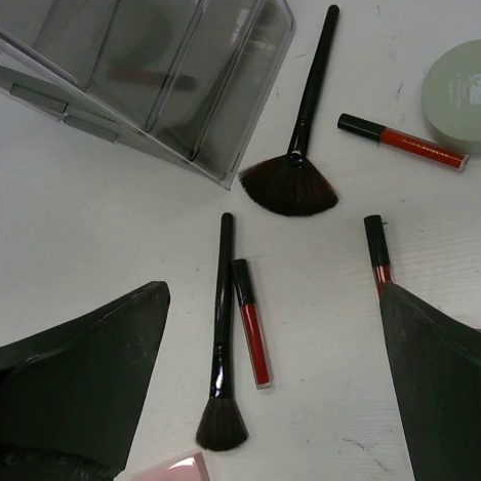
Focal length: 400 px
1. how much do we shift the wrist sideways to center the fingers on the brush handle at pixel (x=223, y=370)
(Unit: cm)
4.8 cm to the left
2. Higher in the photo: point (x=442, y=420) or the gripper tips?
the gripper tips
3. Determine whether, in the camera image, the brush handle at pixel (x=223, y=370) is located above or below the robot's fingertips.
below
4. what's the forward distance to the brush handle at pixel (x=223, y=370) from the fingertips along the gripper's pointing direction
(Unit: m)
0.045 m
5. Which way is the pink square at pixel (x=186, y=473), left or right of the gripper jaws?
left
